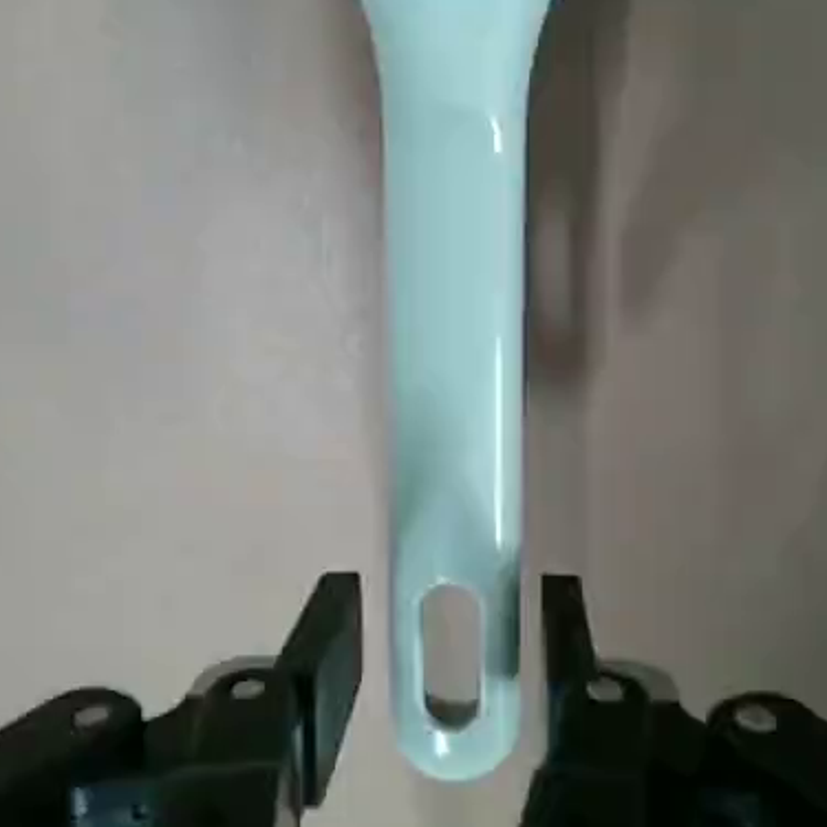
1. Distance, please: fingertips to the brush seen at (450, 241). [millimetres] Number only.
70
